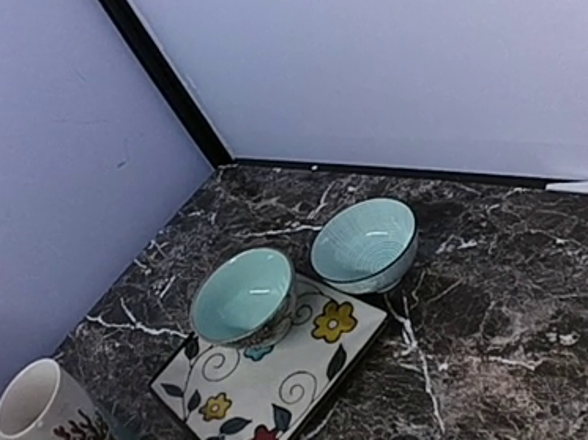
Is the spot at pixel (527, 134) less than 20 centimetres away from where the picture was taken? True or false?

false

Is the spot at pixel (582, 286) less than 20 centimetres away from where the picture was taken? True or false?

false

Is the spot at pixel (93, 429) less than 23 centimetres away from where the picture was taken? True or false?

false

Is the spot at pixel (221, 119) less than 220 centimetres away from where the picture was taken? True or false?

true

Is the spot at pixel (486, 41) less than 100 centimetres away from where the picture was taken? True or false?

true

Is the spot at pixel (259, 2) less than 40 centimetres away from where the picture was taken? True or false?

false

